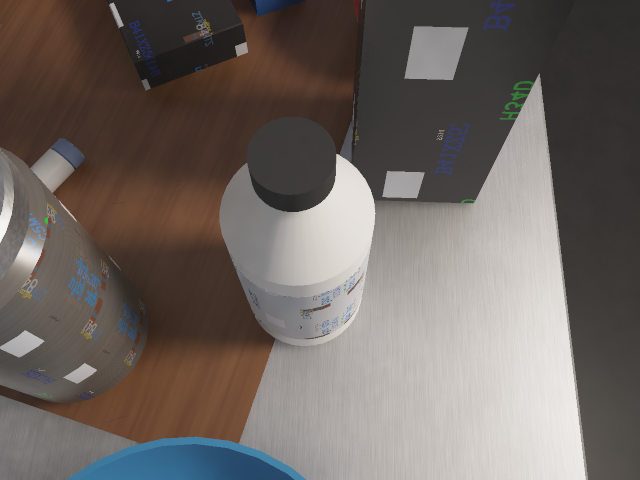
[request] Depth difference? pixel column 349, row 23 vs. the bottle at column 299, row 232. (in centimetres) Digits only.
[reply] 19.1
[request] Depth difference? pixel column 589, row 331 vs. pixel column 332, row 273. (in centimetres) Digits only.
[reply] 99.6
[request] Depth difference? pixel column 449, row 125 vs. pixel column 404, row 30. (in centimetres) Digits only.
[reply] 5.6
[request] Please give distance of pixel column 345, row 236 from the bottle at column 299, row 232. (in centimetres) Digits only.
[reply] 2.0
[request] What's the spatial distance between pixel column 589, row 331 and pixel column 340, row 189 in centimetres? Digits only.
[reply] 115.7
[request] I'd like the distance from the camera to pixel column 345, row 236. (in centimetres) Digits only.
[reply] 22.8
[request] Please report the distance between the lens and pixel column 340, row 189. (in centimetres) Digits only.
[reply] 22.2
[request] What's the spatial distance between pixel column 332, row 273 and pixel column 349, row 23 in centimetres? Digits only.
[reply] 23.8
